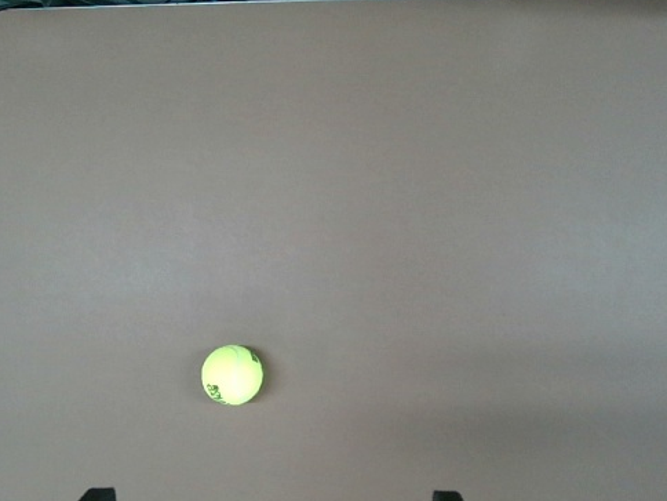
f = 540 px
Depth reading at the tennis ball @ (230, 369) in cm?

approximately 58.7 cm

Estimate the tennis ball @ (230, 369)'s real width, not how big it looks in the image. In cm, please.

approximately 6.7 cm

